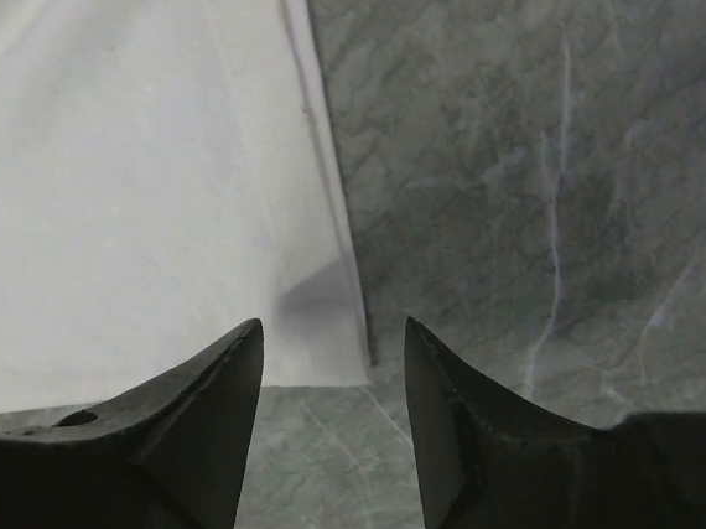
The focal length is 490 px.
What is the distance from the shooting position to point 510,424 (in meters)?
0.073

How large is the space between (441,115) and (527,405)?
84 mm

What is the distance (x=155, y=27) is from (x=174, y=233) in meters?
0.062

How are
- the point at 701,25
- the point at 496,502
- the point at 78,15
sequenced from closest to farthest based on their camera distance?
the point at 496,502, the point at 701,25, the point at 78,15

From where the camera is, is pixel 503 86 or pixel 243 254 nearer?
pixel 503 86

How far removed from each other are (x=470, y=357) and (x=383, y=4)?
108 mm

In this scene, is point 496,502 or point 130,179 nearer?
point 496,502

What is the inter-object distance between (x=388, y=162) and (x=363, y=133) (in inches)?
0.44

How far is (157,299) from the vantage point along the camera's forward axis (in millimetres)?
170

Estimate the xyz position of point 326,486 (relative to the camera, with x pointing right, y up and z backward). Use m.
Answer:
(-0.010, -0.087, -0.188)

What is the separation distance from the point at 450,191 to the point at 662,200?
0.058m

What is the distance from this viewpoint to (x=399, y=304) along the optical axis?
15.7cm

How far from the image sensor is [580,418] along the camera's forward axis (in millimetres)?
161

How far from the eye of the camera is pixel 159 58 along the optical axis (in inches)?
5.59

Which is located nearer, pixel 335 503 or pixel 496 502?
pixel 496 502

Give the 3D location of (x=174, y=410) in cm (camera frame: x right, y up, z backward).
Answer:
(-3.0, -2.5, -8.1)

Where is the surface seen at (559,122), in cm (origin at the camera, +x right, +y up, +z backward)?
(5.6, 3.8, -13.2)

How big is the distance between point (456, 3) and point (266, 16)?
0.167 feet

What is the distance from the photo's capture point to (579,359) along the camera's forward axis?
0.506 feet

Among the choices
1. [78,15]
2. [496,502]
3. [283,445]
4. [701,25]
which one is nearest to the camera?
[496,502]

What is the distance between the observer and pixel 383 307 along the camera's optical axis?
6.22 inches

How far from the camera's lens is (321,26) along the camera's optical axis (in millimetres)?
133

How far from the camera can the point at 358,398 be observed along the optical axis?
17.1 centimetres
